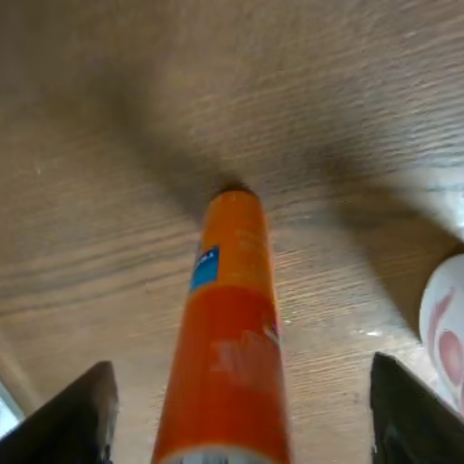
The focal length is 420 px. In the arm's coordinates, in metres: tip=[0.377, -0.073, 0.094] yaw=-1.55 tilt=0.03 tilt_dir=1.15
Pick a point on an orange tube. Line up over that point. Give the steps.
Orange tube: at (226, 307)
Where the gripper would land: (234, 219)
Gap right in the image ≈ -0.001 m
Gap up in the image ≈ 0.010 m (measured in the arm's xy plane; from this camera angle, the point appears below the landing spot)
Image right, in the arm's axes = (cos(yaw), sin(yaw)) = (cos(-1.55), sin(-1.55)) = (0.021, -1.000)
Image up, in the arm's axes = (-sin(yaw), cos(yaw)) = (1.000, 0.021)
Move = gap right · image right + gap up · image up = -0.001 · (0.021, -1.000) + 0.010 · (1.000, 0.021) = (0.010, 0.001) m
Target = tip + move = (0.377, -0.073) + (0.010, 0.001) = (0.387, -0.072) m
Distance to move = √(0.010² + 0.001²) = 0.010 m
Lined up before moving (within 0.02 m)? 0.010 < 0.02, so yes
